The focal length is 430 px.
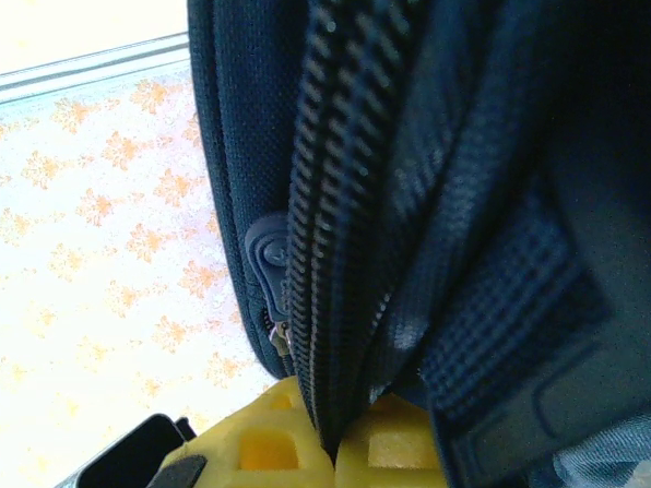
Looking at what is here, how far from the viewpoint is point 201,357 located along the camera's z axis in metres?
0.646

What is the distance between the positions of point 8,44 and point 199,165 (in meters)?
0.268

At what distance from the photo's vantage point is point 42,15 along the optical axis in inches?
20.29

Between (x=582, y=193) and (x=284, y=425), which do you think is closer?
(x=582, y=193)

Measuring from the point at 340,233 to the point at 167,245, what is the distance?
63.2 centimetres

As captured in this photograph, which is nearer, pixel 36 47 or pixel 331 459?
pixel 331 459

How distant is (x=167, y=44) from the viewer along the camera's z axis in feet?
2.033

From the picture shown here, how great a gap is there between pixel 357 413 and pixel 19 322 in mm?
733

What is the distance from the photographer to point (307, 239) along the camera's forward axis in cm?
6.1

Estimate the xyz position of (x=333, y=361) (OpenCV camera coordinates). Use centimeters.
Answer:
(0.1, 1.9, 6.9)

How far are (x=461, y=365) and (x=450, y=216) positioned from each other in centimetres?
2.2

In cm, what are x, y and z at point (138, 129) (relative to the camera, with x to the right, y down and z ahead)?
(-27.9, -17.1, 64.2)

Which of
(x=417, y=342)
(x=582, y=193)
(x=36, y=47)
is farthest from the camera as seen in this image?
(x=36, y=47)

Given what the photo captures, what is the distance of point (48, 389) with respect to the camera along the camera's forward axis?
640mm

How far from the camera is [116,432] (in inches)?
25.32

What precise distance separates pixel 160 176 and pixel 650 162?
26.33 inches

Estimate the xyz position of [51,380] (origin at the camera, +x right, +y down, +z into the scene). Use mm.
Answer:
(-407, 203, 640)

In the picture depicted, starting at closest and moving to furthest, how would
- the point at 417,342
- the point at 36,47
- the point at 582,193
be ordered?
the point at 582,193, the point at 417,342, the point at 36,47

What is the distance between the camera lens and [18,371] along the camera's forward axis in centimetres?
63.9

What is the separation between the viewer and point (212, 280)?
646 millimetres

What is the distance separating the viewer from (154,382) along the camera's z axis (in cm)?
64.4

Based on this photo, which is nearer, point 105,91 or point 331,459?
point 331,459

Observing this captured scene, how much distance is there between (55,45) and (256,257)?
64.5 cm
